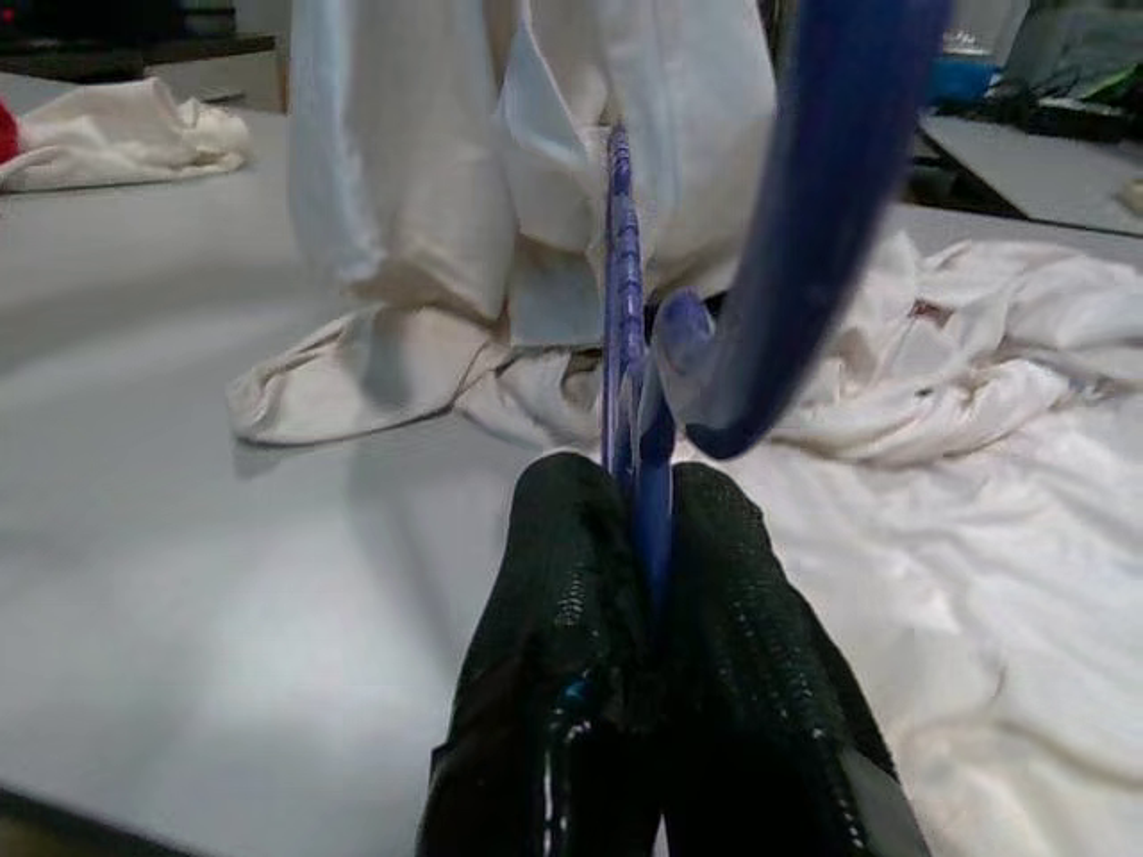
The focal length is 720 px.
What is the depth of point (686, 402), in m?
0.058
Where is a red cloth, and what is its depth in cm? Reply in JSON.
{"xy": [9, 134], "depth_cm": 53.9}
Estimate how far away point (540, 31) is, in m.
0.233
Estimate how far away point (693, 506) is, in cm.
7.6
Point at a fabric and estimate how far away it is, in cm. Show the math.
Pixel: (116, 133)
Edges: (119, 85), (126, 183)
Apparent size = sqrt((126 - 119)**2 + (183 - 85)**2) = 98 px
Actual size ~ 8.0 cm
Depth = focal length * actual size / apparent size = 720 * 8.0 / 98 = 58.8 cm
